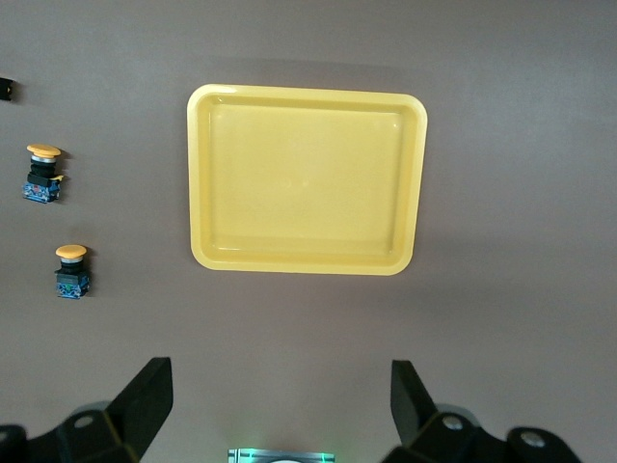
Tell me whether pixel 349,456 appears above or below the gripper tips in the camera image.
below
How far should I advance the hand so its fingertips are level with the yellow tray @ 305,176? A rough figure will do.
0.41 m
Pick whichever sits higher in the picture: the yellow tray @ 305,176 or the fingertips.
the yellow tray @ 305,176
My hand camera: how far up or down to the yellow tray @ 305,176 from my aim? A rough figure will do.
0.10 m up
